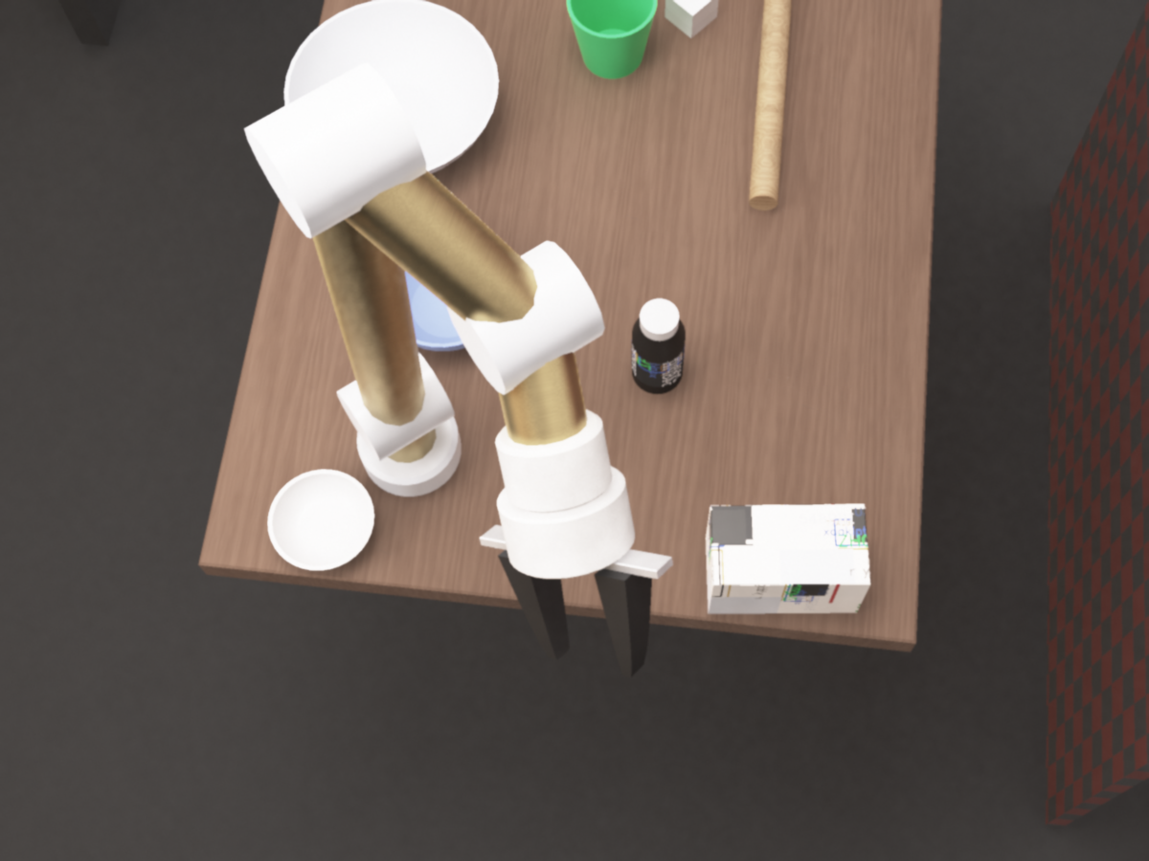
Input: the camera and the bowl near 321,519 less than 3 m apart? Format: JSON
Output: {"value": true}
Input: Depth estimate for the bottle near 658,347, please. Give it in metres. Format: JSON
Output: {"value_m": 1.22}
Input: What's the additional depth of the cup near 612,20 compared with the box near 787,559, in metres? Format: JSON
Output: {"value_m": 0.27}
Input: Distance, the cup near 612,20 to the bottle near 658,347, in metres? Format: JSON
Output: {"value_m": 0.37}
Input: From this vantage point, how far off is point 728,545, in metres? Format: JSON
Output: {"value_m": 1.16}
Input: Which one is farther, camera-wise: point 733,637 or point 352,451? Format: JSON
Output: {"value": "point 733,637"}
